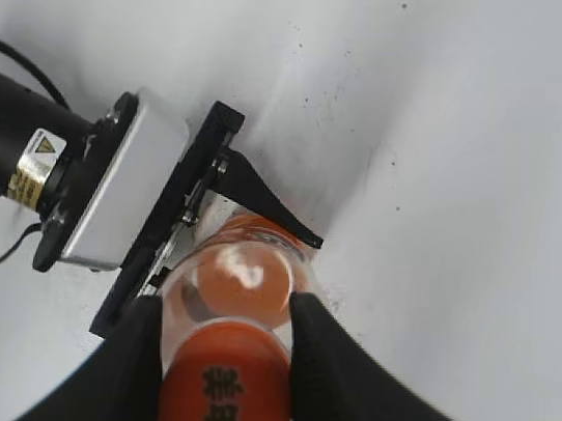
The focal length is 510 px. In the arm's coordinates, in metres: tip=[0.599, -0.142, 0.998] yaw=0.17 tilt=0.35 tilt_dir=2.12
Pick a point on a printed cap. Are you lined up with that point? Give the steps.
Printed cap: at (225, 410)
Where the gripper would land: (227, 336)
Gap right in the picture ≈ 0.001 m
Gap up in the picture ≈ -0.009 m
Picture right, in the arm's axes = (cos(yaw), sin(yaw)) = (cos(0.17), sin(0.17)) = (0.986, 0.169)
Picture up, in the arm's axes = (-sin(yaw), cos(yaw)) = (-0.169, 0.986)
Move = gap right × picture right + gap up × picture up = 0.001 × (0.986, 0.169) + (-0.009) × (-0.169, 0.986) = (0.003, -0.009) m
New position = tip + move = (0.599, -0.142) + (0.003, -0.009) = (0.602, -0.151) m
Distance to move = √(0.003² + (-0.009)²) = 0.009 m
Lined up (within 0.02 m)? 0.009 < 0.02, so yes
